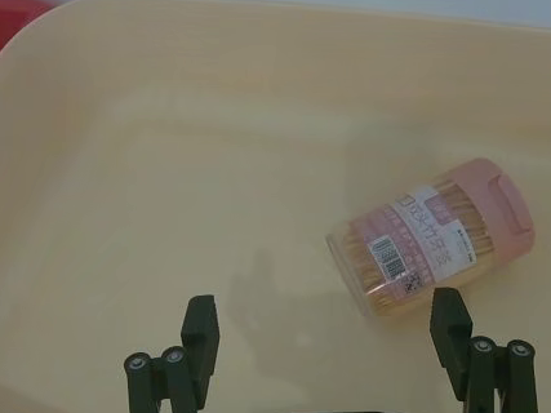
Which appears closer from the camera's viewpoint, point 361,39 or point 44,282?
point 361,39

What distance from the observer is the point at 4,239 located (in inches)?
11.44

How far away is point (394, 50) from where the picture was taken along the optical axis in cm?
24.1

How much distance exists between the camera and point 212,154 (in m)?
0.31

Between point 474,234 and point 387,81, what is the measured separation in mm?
91

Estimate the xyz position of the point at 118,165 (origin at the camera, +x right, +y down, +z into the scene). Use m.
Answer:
(-0.096, -0.025, 0.316)

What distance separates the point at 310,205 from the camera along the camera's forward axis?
27.5 cm

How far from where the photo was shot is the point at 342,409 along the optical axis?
222 millimetres

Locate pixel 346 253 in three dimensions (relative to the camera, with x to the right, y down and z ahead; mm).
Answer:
(32, 21, 228)

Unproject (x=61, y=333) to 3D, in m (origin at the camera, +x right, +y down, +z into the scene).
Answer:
(-0.112, 0.067, 0.270)

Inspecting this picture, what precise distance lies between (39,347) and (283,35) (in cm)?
20.5

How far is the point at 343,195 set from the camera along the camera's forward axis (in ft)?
0.90

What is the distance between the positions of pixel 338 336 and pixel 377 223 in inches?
2.20

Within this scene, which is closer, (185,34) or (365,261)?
(365,261)

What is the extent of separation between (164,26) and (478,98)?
0.17 meters

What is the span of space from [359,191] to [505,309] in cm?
9.4

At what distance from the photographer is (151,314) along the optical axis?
0.27 m

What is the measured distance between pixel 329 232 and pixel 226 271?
58 mm

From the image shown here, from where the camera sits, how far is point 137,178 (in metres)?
0.31

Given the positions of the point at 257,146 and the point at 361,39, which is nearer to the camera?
the point at 361,39

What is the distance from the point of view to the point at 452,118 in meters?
0.26
